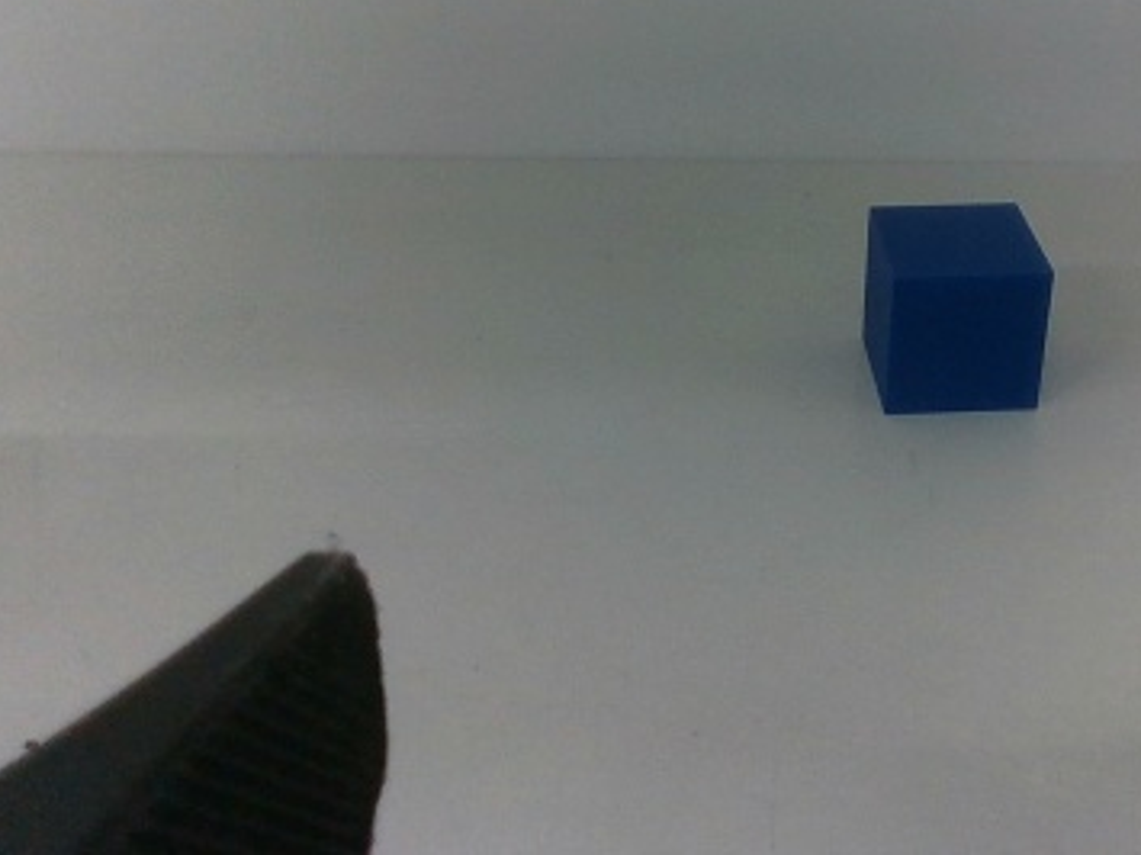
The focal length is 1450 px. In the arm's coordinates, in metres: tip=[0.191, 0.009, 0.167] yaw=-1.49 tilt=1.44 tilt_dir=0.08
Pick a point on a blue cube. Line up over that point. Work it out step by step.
Blue cube: at (959, 278)
Where the gripper would land: below the picture
Offset right in the picture ≈ 0.061 m
Offset up in the picture ≈ 0.306 m
Picture right, in the arm's axes = (cos(yaw), sin(yaw)) = (cos(-1.49), sin(-1.49)) = (0.081, -0.997)
Picture up, in the arm's axes = (-sin(yaw), cos(yaw)) = (0.997, 0.081)
Move = offset right × picture right + offset up × picture up = 0.061 × (0.081, -0.997) + 0.306 × (0.997, 0.081) = (0.310, -0.036) m
Target = tip + move = (0.191, 0.009) + (0.310, -0.036) = (0.501, -0.027) m
Length of the move = √(0.310² + (-0.036)²) = 0.312 m
Lined up already (within 0.02 m)? 0.312 ≥ 0.02, so no
